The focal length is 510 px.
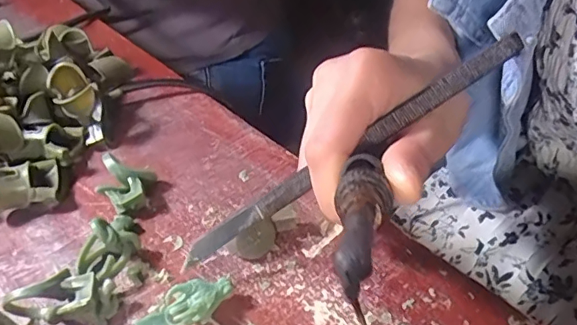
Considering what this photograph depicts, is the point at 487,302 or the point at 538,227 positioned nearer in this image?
the point at 487,302

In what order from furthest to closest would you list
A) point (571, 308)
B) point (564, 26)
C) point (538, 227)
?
point (538, 227) > point (571, 308) > point (564, 26)

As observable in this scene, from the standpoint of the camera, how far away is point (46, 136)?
0.274m

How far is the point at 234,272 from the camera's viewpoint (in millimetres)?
222

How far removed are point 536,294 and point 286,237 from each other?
0.590ft

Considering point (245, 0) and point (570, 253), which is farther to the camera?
point (245, 0)

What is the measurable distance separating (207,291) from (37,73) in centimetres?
17.6

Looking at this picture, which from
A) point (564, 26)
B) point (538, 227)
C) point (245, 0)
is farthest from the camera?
point (245, 0)

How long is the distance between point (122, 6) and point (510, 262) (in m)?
0.471

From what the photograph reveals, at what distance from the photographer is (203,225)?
244 millimetres

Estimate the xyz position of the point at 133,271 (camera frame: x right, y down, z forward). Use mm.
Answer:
(-67, 47, 222)

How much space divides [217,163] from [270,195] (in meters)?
0.075

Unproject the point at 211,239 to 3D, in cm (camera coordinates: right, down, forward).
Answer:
(-3.2, 3.2, 21.0)

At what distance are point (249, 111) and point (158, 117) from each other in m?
0.375

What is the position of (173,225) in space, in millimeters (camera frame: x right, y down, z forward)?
(-55, 30, 246)

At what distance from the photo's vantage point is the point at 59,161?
0.271 metres

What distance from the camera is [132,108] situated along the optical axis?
1.068 ft

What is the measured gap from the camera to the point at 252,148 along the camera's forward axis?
0.935 ft

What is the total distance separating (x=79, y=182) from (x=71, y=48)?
0.350 feet

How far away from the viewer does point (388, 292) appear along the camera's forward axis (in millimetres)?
208

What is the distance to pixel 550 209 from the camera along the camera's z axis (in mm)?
333

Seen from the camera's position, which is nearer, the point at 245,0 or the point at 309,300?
the point at 309,300

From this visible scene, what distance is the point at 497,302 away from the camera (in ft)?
0.654
